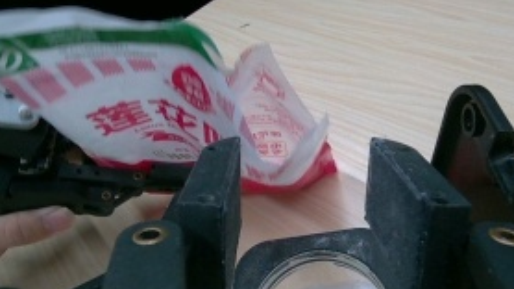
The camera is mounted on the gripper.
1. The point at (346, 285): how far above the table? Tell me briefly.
It's 7.3 cm up.
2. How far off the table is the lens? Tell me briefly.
The camera is at 24.0 cm.
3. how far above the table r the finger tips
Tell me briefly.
The tips are 15.7 cm up.
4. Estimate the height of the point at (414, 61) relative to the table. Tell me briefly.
Its height is 0.0 cm.
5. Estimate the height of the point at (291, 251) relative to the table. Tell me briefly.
Its height is 8.2 cm.
